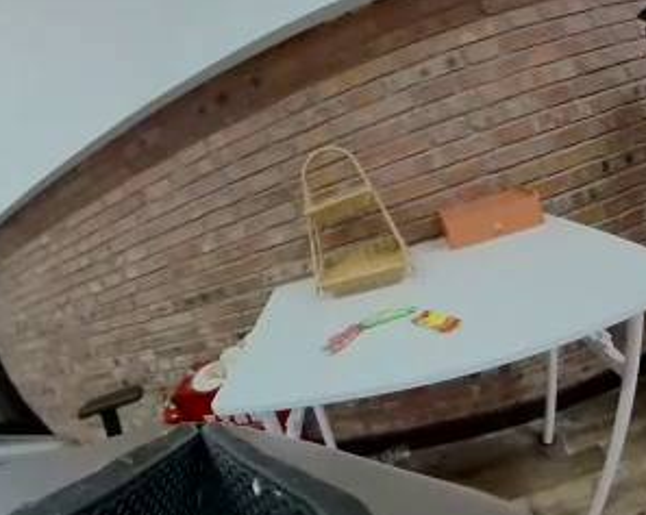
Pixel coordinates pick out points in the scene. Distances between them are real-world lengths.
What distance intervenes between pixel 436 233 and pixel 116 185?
1.081 m

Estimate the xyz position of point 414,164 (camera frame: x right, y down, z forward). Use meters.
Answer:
(0.266, -0.261, 0.967)

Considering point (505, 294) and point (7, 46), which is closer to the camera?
point (505, 294)

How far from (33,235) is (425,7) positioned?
1.723 metres

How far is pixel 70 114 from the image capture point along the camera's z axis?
803 millimetres

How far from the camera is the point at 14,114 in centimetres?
78.7

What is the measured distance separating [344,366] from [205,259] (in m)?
0.707

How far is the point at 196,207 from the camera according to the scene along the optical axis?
3.359 ft

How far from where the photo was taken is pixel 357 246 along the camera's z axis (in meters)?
1.002

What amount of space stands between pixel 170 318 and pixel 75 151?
0.709 m

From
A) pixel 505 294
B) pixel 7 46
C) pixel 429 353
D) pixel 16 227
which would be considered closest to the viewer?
pixel 429 353

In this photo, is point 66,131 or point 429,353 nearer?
point 429,353

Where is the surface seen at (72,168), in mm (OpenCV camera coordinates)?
(-941, -370, 1001)

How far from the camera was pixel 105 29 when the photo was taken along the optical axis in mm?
730

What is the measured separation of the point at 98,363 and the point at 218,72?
1.329m

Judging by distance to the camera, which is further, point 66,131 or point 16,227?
point 16,227

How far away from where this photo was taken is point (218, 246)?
3.450 ft

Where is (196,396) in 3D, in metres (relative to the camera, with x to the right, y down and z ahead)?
(-0.388, 0.464, 0.968)

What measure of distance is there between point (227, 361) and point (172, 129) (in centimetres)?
78.3

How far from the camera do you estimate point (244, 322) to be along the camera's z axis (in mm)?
1114

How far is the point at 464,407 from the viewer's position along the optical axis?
1.145 meters

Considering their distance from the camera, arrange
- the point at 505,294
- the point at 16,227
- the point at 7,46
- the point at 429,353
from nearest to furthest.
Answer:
1. the point at 429,353
2. the point at 505,294
3. the point at 7,46
4. the point at 16,227

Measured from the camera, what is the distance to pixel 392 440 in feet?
3.927
